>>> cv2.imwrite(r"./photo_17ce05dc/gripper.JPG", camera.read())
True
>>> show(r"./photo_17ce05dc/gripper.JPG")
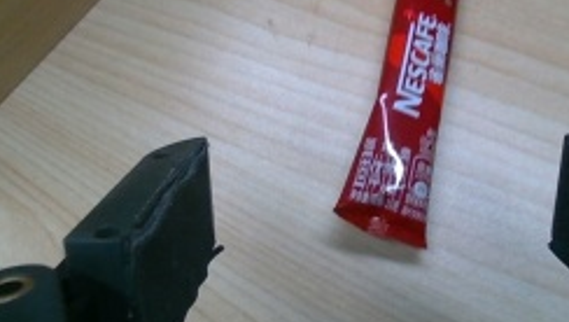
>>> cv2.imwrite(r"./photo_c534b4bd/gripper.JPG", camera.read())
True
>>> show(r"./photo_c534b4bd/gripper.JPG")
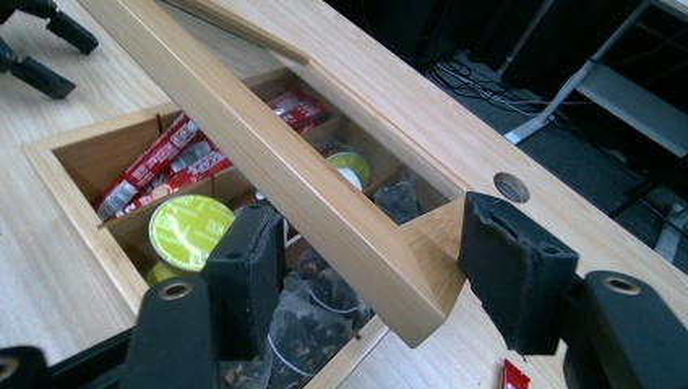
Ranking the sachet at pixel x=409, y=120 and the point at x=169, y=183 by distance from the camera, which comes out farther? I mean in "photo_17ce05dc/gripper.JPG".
the sachet at pixel x=409, y=120
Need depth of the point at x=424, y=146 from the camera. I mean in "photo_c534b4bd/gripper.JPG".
approx. 43.9 centimeters
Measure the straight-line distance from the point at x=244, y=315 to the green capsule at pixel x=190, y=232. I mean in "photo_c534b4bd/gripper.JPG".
approx. 15.7 centimeters
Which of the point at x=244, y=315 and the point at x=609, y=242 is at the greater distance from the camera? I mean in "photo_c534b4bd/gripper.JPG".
the point at x=609, y=242
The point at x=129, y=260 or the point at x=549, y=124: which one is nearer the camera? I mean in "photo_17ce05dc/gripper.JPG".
the point at x=129, y=260
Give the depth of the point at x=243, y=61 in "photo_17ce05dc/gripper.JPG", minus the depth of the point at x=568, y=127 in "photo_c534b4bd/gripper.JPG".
-173.7 centimeters
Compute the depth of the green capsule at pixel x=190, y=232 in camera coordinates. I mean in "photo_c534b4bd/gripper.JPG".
approx. 21.0 centimeters
